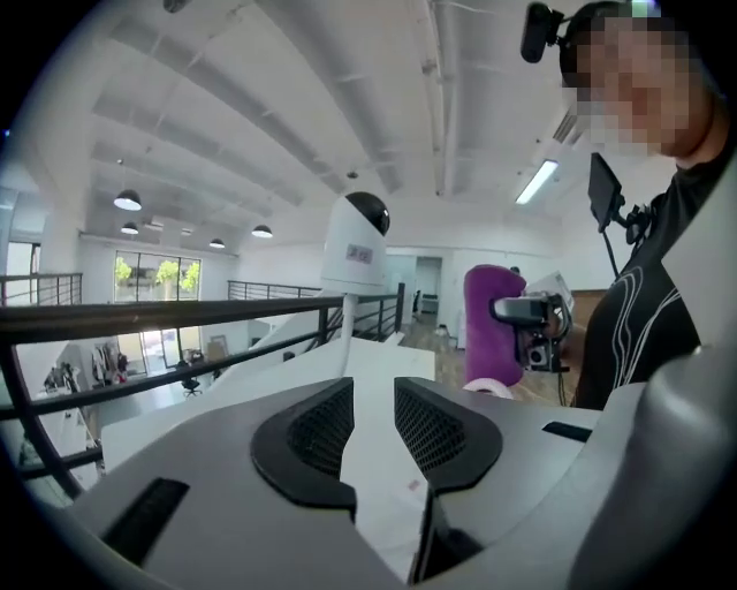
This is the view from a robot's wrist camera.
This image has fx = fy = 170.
The distance separating the surface at column 340, row 262 and the surface at column 438, row 265 is roughly 669 cm.
The distance separating the surface at column 412, row 190 and the surface at column 344, row 349 is roughly 513 cm.
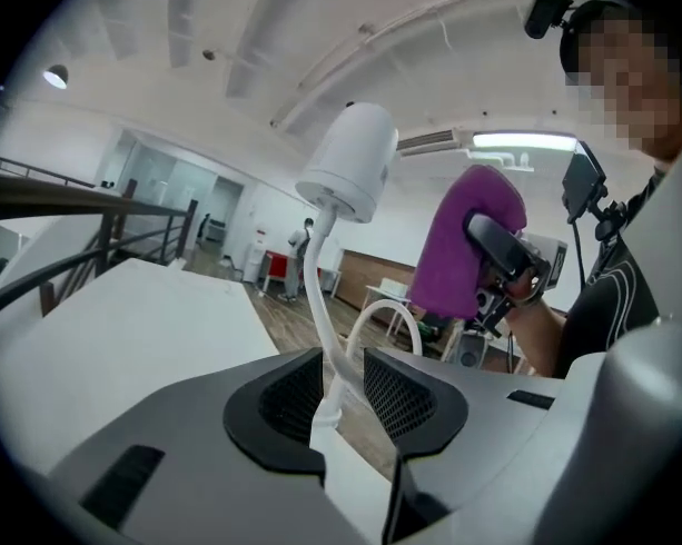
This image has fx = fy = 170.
The distance separating the surface at column 304, row 334 and the surface at column 294, row 316 is roughly 55 cm.
The distance separating the surface at column 253, row 237 and the surface at column 396, row 235 is roughly 346 cm.
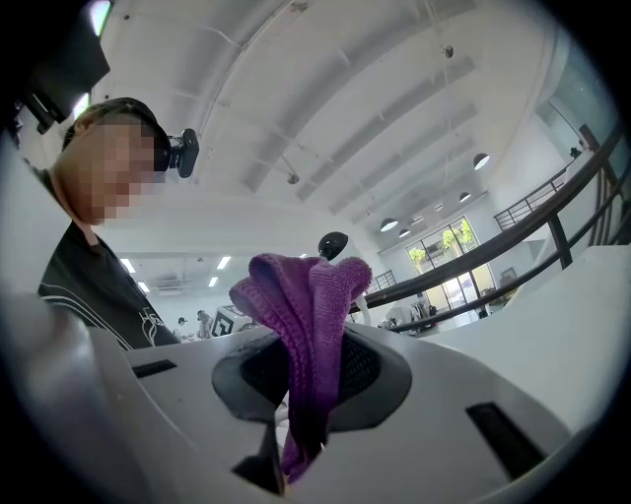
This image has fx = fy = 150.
The distance separating the surface at column 417, row 290 and the surface at column 397, row 209 is roughly 678 cm.
The distance separating the surface at column 440, row 213 and the surface at column 195, row 193 is roughly 902 cm.
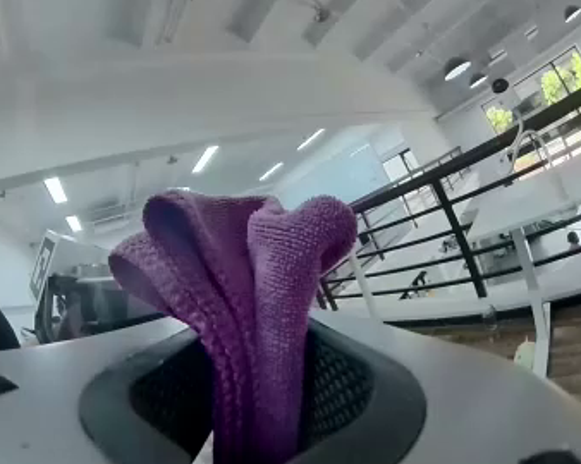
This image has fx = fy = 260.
The distance separating the surface at column 226, row 62 and the surface at column 128, row 215 is roughly 645 cm.
The distance separating the surface at column 387, row 0 and the surface at column 253, row 100 is roughly 346 cm.
